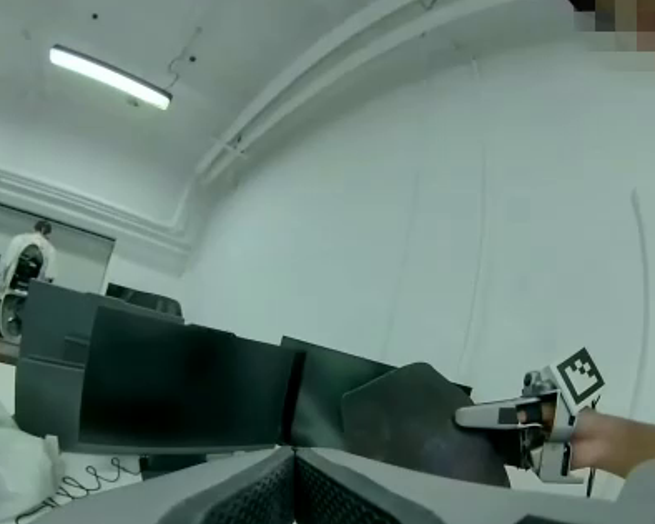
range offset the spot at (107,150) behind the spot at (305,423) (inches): 62.6
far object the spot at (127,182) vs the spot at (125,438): spot at (127,182)
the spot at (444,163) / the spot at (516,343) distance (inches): 30.3
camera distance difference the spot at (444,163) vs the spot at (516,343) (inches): 17.1
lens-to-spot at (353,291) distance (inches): 44.0
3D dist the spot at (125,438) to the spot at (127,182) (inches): 123.6
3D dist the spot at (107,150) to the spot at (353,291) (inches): 127.8
